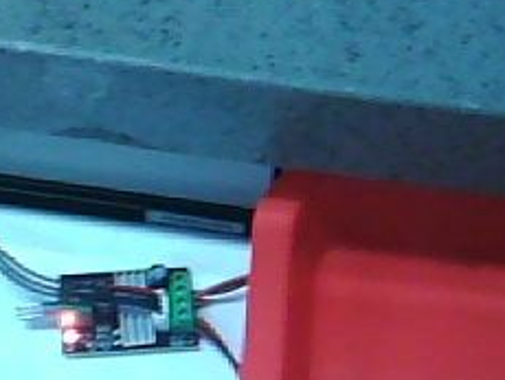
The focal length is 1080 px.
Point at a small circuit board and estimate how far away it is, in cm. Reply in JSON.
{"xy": [110, 313], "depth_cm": 39.1}
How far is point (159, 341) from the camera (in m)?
0.39
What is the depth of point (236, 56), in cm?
33.6
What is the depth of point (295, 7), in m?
0.35
